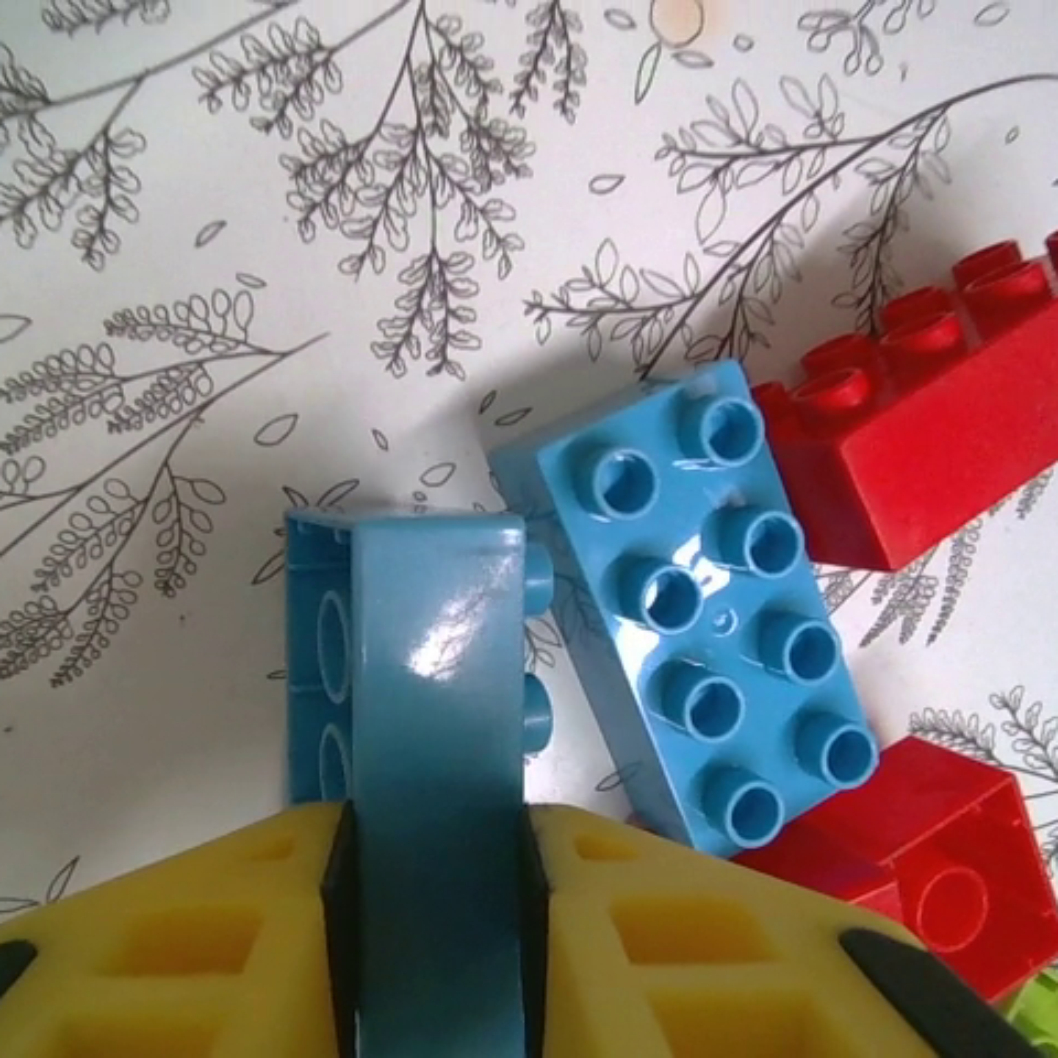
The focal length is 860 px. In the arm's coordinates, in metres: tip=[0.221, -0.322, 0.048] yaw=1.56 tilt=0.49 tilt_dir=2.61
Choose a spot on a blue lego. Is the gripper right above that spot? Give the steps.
Blue lego: at (424, 640)
Spot straight below the gripper: (436, 844)
Gap right in the picture ≈ -0.002 m
Gap up in the picture ≈ 0.024 m
Picture right, in the arm's axes = (cos(yaw), sin(yaw)) = (cos(1.56), sin(1.56)) = (0.011, 1.000)
Picture up, in the arm's axes = (-sin(yaw), cos(yaw)) = (-1.000, 0.011)
Move = gap right × picture right + gap up × picture up = -0.002 × (0.011, 1.000) + 0.024 × (-1.000, 0.011) = (-0.024, -0.002) m
Target = tip + move = (0.221, -0.322) + (-0.024, -0.002) = (0.197, -0.324) m
Distance to move = √((-0.024)² + (-0.002)²) = 0.024 m
Lined up (within 0.02 m)? 0.024 ≥ 0.02, so no
